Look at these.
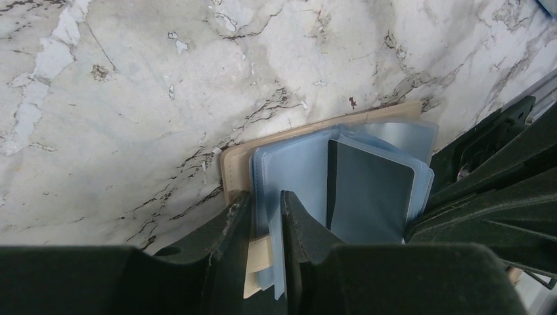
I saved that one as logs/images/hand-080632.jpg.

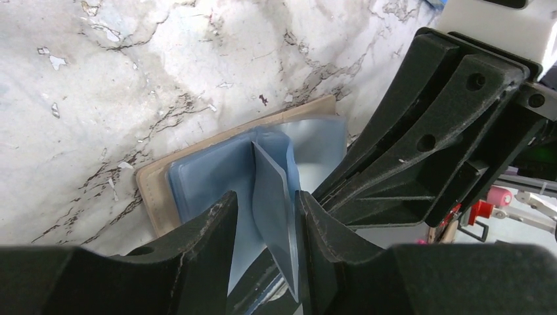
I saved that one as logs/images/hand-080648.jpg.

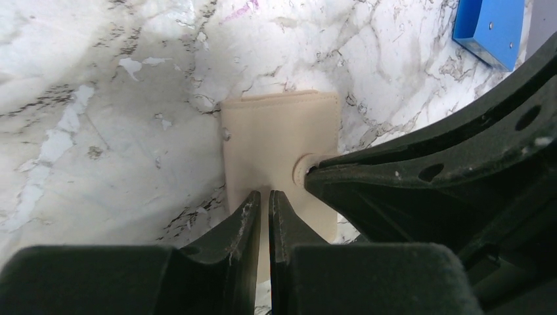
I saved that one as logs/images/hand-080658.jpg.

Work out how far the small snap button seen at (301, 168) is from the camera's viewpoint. Approximately 16.7 cm
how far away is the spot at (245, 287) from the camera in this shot Approximately 8.5 cm
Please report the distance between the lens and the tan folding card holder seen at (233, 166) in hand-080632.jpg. Approximately 14.1 cm
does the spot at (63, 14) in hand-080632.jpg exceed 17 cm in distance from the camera Nope
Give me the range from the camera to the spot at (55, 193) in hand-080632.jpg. Approximately 10.4 cm
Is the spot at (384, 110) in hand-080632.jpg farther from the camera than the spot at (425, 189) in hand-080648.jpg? Yep
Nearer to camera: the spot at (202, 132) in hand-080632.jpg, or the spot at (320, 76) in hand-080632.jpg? The spot at (202, 132) in hand-080632.jpg
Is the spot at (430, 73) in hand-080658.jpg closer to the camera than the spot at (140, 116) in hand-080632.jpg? Nope
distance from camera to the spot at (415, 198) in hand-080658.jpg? Approximately 11.6 cm
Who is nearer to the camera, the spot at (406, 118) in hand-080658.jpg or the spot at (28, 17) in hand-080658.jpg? The spot at (28, 17) in hand-080658.jpg
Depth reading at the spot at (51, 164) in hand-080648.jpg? Approximately 11.2 cm
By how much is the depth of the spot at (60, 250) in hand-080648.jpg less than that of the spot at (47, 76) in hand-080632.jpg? 5.8 cm
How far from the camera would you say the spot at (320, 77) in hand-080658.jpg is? Approximately 18.6 cm
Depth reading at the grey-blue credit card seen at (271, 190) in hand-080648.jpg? Approximately 16.0 cm
